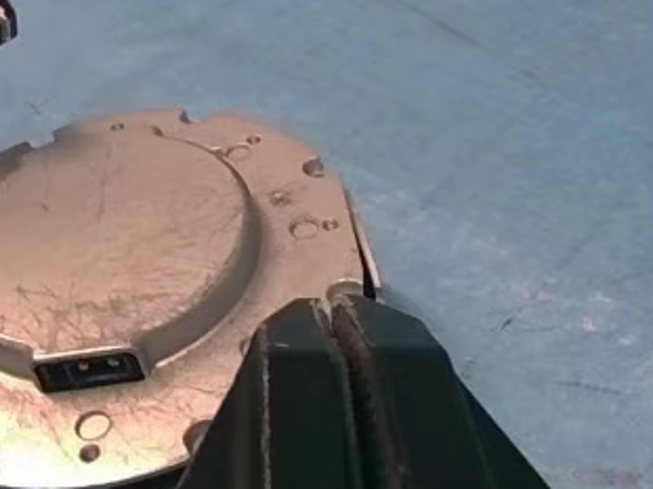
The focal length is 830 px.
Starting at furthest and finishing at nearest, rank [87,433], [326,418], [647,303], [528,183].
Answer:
[528,183], [647,303], [87,433], [326,418]

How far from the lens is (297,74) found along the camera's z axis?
0.827 ft

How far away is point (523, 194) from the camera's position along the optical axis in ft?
0.670

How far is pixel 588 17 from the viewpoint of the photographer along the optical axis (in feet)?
0.789

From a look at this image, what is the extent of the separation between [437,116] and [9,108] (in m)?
0.150

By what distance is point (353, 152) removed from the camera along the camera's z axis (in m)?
0.225

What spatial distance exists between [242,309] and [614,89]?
132 mm

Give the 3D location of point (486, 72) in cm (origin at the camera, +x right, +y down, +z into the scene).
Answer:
(4.3, -4.7, 23.5)

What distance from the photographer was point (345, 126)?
23.2 centimetres

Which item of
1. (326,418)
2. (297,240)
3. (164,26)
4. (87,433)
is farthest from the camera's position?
(164,26)

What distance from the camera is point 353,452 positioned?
69mm

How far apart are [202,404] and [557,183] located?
115mm

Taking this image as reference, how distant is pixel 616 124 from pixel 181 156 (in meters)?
0.118

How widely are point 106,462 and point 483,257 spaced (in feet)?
0.346

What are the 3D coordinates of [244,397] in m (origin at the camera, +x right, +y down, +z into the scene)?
(-0.008, 0.014, 0.075)

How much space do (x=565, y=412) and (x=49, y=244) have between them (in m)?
0.103

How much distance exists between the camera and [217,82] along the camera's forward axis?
25.8 centimetres

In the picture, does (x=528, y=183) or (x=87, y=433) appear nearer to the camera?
(x=87, y=433)

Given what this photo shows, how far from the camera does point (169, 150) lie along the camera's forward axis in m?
0.147

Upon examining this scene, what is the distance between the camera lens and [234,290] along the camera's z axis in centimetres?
13.5

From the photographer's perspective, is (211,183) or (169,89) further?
(169,89)

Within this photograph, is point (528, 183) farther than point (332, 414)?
Yes

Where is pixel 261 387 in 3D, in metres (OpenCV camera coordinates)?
(-0.006, 0.013, 0.075)
